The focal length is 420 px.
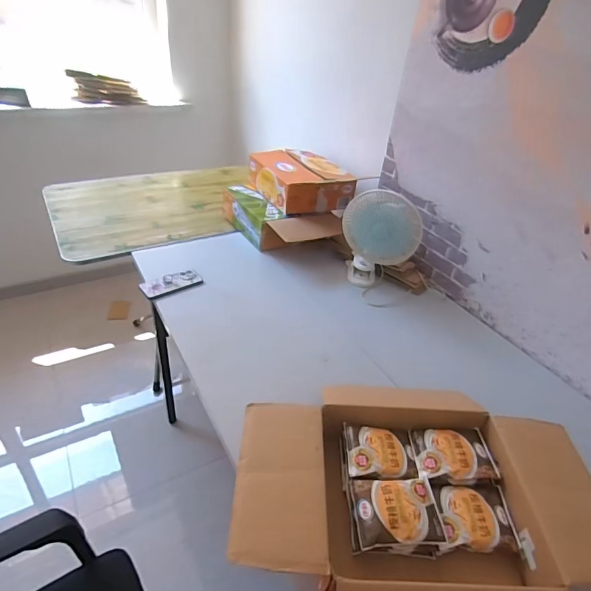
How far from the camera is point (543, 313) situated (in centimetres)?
102.9

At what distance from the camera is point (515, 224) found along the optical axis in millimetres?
1035

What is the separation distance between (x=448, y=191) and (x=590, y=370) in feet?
1.876

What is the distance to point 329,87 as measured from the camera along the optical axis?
1.458 m

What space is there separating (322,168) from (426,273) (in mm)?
507

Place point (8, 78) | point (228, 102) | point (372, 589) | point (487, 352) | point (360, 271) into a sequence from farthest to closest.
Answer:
point (228, 102) → point (8, 78) → point (360, 271) → point (487, 352) → point (372, 589)

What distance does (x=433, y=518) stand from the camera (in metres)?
0.643

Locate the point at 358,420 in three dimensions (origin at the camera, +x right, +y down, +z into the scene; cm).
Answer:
(11.3, 22.8, 75.6)

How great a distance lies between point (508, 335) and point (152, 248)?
1.078m

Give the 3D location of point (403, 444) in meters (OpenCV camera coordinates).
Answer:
(0.194, 0.268, 0.746)

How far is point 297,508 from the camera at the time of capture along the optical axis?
0.587 m

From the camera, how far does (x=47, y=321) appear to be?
8.097 ft

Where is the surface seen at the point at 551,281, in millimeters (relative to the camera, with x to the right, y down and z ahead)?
(610, -33, 992)

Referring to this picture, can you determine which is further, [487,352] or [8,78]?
[8,78]

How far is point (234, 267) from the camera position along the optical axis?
126.8 cm

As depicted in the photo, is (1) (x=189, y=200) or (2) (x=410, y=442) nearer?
(2) (x=410, y=442)

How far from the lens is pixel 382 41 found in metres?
1.234

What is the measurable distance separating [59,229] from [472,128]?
1.252 metres

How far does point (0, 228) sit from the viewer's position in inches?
83.94

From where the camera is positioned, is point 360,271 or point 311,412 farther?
point 360,271

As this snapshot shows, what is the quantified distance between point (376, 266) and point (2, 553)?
3.621 feet

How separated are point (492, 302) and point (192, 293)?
2.700 feet

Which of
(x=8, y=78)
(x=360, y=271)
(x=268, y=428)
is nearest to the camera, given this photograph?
(x=268, y=428)
